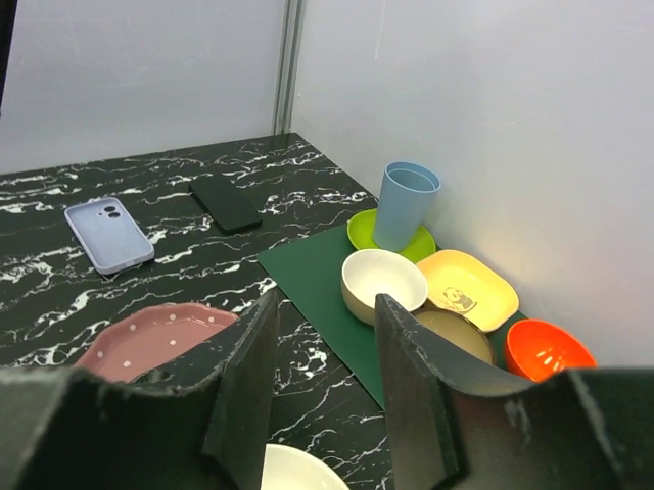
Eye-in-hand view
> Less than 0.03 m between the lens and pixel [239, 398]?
No
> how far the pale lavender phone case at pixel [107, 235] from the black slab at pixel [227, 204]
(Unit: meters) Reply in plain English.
My estimate is 0.187 m.
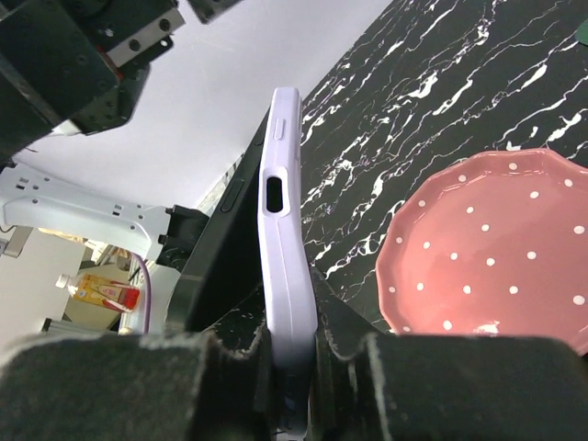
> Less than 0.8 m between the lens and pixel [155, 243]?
Yes
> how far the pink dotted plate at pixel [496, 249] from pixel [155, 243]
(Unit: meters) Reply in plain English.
My estimate is 0.385 m.
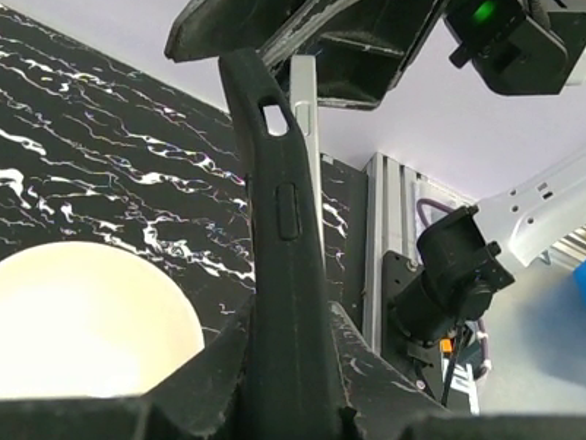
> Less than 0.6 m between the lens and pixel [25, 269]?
Yes
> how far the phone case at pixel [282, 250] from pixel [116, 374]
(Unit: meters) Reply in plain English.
My estimate is 0.368 m.
